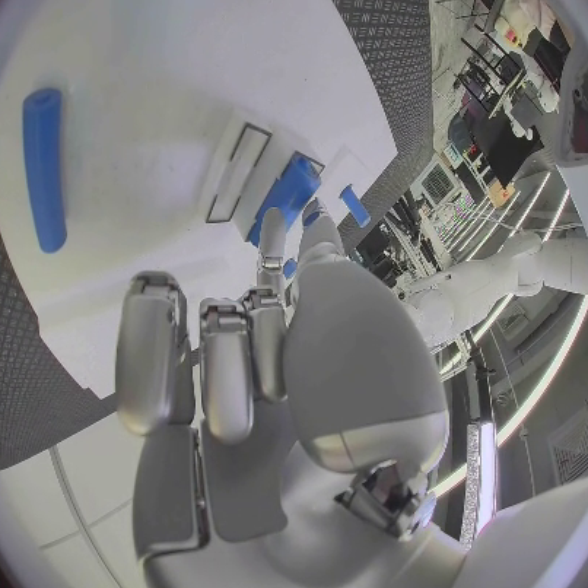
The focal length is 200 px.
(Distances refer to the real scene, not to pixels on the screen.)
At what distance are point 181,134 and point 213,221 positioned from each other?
0.058 metres

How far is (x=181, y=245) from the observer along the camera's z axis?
127 millimetres

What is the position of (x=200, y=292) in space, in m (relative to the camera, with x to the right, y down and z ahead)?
(-0.098, 0.000, 0.193)

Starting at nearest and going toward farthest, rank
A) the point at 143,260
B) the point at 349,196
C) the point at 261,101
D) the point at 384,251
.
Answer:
the point at 261,101, the point at 143,260, the point at 349,196, the point at 384,251

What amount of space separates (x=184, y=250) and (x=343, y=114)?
15.1 centimetres

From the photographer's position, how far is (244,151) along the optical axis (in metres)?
0.095

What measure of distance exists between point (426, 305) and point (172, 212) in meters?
0.375

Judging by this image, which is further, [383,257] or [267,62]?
[383,257]

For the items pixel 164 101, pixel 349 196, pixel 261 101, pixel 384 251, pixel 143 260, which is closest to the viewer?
pixel 164 101

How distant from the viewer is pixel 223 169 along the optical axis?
0.100 meters

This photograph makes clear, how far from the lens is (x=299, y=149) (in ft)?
0.369

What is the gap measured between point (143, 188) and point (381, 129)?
0.233 m

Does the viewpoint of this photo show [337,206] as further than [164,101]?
Yes

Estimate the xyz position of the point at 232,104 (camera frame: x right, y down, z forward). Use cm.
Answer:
(-3.1, -7.4, 7.6)

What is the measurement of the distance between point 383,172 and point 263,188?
0.269m

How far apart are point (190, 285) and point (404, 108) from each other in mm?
290

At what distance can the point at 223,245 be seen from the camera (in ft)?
0.534

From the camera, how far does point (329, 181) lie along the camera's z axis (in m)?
0.193

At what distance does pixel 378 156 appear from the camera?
229 millimetres

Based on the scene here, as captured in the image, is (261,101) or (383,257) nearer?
(261,101)

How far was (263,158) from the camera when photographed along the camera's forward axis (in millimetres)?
104

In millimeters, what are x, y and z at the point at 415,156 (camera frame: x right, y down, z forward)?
(273, -244, 345)

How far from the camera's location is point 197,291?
18.5cm
